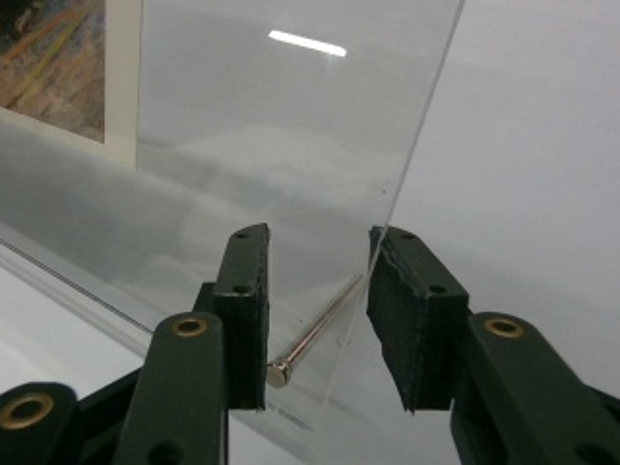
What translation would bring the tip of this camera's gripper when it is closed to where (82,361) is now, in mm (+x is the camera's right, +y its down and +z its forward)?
(-88, 43, 42)

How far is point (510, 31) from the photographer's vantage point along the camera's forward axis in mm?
278

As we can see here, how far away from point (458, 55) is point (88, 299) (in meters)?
0.248

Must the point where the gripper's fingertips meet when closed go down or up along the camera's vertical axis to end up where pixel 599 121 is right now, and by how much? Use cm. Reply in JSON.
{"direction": "up", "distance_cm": 6.4}

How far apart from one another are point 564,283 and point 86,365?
0.186 m

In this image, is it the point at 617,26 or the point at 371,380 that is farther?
the point at 617,26

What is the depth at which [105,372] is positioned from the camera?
0.153 metres

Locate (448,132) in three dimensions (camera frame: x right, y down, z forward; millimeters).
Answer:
(71, -52, 223)

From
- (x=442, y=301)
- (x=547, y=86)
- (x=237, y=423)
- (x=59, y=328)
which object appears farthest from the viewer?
(x=547, y=86)

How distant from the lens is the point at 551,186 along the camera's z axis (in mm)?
199

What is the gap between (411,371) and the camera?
7.8 cm

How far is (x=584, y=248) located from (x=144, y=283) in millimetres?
184

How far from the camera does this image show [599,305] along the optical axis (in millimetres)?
163

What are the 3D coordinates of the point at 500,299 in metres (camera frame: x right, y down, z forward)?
(0.073, 0.026, 0.165)

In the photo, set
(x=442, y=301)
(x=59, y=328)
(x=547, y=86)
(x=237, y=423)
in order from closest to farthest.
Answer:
(x=442, y=301) < (x=237, y=423) < (x=59, y=328) < (x=547, y=86)

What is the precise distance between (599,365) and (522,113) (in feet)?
0.447

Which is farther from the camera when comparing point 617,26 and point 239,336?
point 617,26

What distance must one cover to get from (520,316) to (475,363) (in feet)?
0.354

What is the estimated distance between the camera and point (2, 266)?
0.594 ft

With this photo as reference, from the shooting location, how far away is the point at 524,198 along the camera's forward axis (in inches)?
7.67

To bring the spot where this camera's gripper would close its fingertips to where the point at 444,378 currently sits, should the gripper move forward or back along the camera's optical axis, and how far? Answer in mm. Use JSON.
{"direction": "back", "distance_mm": 35}

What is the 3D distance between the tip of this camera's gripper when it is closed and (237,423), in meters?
0.060

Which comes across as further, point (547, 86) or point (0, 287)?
point (547, 86)

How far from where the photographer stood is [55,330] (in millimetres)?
161

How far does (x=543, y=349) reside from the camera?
66 millimetres

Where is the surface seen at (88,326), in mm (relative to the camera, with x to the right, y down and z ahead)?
(-89, 38, 164)

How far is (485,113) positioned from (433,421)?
0.538 feet
